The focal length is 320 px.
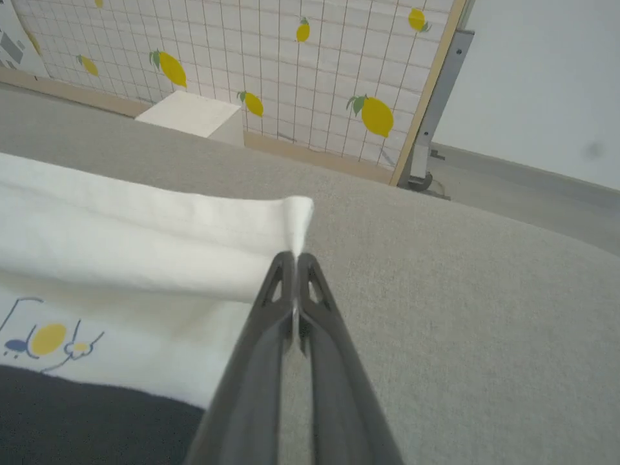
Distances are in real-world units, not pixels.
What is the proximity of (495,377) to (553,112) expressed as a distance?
2.497 feet

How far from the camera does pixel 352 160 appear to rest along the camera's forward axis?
0.815m

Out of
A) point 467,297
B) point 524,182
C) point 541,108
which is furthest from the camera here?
point 524,182

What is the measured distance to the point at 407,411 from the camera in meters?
0.202

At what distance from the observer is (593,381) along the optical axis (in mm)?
235

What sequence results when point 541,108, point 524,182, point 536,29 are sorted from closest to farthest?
1. point 536,29
2. point 541,108
3. point 524,182

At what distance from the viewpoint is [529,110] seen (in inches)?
29.80

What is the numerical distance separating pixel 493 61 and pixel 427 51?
21.7 centimetres

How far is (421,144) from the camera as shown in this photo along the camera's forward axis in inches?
33.95

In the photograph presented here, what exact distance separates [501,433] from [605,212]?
96.3 cm

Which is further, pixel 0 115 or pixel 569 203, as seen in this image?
pixel 569 203

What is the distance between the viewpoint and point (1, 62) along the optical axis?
0.998 m

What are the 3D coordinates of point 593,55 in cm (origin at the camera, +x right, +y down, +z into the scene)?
(56.3, -35.1, 65.0)

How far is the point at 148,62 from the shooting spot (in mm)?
815

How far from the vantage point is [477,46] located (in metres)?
0.703

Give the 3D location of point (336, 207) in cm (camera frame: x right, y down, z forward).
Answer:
(2.5, -2.4, 30.8)

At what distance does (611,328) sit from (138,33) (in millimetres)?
1025

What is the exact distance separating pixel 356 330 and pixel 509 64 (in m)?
0.757

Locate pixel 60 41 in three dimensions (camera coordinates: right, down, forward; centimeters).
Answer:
(-73.8, -56.7, 85.9)

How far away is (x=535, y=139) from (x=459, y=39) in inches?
12.23

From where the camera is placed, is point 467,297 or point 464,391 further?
point 467,297

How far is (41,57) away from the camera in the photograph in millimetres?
924

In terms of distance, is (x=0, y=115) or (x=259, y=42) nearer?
(x=0, y=115)
